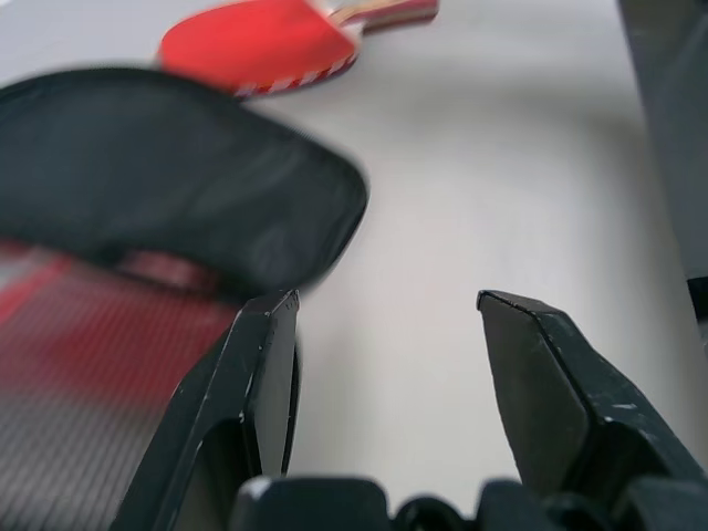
Find how much deeper the surface at (440, 102) is than the surface at (633, 184) in this image. [centimetres] Use a full sentence.
=> The range offset of the surface at (440, 102) beyond the surface at (633, 184) is 5.5 cm.
Depth of the surface at (556, 280) from the viewer (centimetres)? Use a full sentence.
=> The camera is separated from the surface at (556, 280) by 22.4 cm.
From this vantage point, how far off is the surface at (283, 294) (centimetres)? Use a full sentence.
=> The range from the camera to the surface at (283, 294) is 9.8 cm.
Depth-wise, which is further back, the surface at (628, 113) or the surface at (594, 267)? Use a full sentence.
=> Comparing how far the surface at (628, 113) and the surface at (594, 267) are from the camera, the farther is the surface at (628, 113).
From the camera, how far is the surface at (522, 277) (centimetres)? Use a full sentence.
=> The range from the camera to the surface at (522, 277) is 22.5 cm.
If you stretched a string from the surface at (628, 113) straight to the surface at (522, 277), how long would it be (centimetres)? Use a full sentence.
=> The estimated distance from the surface at (522, 277) to the surface at (628, 113) is 18.6 cm.
How much is the distance from the surface at (283, 294) to the surface at (633, 184) (centimetres)? Use a full sentence.
=> The 3D distance between the surface at (283, 294) and the surface at (633, 184) comes to 26.0 cm.
